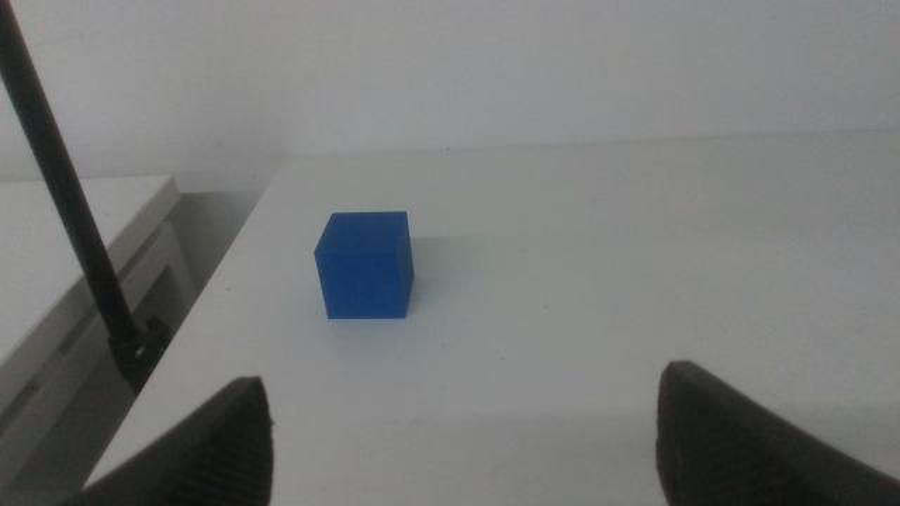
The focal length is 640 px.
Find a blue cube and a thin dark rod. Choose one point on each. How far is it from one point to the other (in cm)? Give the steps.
Blue cube: pixel (363, 264), depth ≈ 36.9 cm
Thin dark rod: pixel (71, 211), depth ≈ 41.4 cm
Gap across the image ≈ 19.8 cm
Depth gap = 41.4 − 36.9 = 4.5 cm
Distance = √(gap across the image² + depth gap²) = √(19.8² + 4.5²) = 20.3 cm
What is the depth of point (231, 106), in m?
0.62
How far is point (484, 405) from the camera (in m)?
0.33
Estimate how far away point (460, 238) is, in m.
0.48
